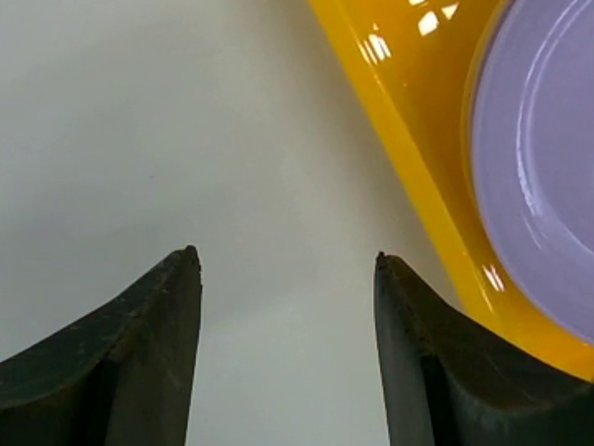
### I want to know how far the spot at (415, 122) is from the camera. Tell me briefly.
I'd say 30.5 cm.

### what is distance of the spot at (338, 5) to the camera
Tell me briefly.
24.0 cm from the camera.

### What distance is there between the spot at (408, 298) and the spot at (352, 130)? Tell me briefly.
Looks like 21.0 cm.

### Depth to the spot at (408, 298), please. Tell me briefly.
It's about 11.0 cm away.

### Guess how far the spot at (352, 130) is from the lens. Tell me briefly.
It's roughly 31.2 cm from the lens.

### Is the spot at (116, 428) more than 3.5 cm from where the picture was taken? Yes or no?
yes

